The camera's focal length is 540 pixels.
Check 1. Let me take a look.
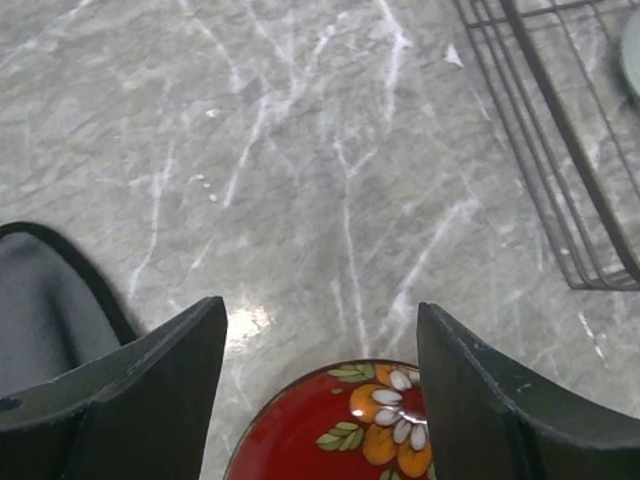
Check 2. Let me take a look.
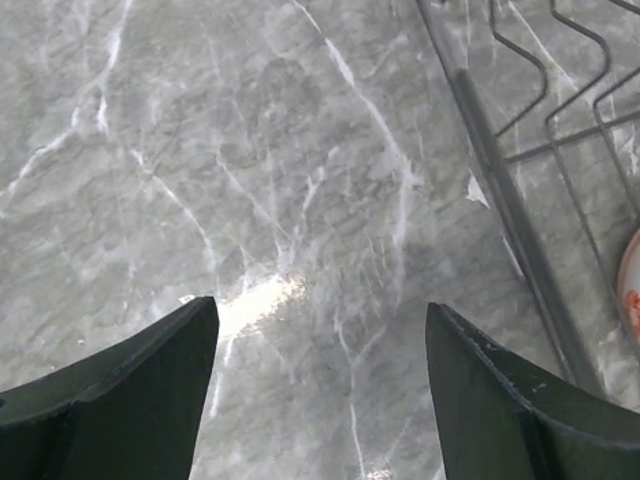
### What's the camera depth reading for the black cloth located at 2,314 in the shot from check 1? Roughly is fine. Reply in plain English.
I'd estimate 31 centimeters.

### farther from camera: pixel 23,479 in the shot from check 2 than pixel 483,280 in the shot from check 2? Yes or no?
No.

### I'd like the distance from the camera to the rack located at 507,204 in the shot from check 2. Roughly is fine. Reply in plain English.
I'd estimate 31 centimeters.

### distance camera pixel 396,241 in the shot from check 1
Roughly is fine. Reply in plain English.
Close to 35 centimeters.

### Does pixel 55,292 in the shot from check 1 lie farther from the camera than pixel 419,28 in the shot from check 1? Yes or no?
No.

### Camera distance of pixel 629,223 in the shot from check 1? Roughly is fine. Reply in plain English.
37 centimeters, roughly.

